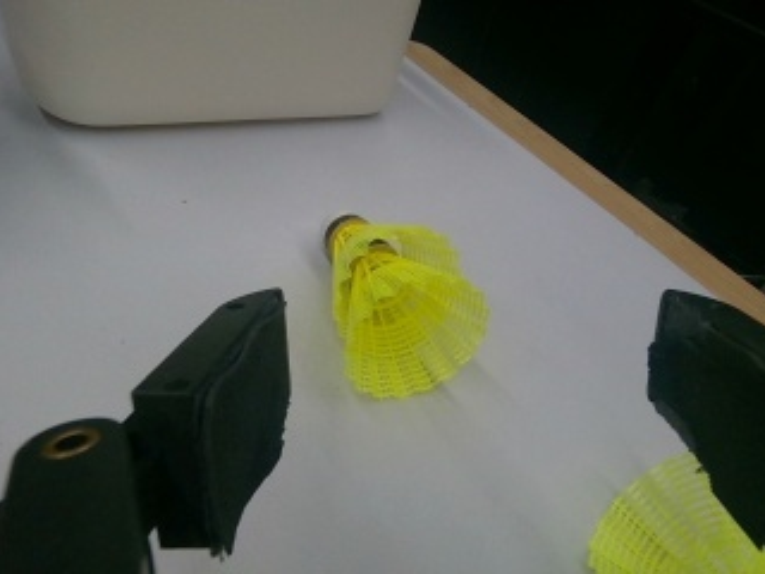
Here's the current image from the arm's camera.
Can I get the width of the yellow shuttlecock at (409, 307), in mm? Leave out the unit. 63
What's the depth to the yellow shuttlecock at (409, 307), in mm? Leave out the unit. 248
